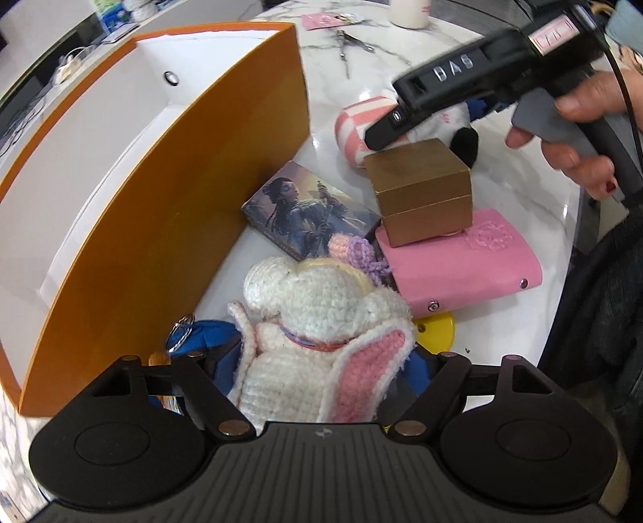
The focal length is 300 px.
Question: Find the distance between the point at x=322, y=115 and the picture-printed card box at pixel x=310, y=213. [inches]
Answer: 5 inches

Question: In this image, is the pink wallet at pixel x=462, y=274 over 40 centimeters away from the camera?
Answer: no

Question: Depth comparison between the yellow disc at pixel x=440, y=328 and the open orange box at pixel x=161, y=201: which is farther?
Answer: the yellow disc

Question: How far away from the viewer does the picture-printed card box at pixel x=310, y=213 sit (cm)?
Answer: 20 centimeters

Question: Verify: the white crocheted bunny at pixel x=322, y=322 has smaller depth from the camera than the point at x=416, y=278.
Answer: yes

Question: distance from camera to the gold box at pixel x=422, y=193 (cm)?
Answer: 16 centimeters

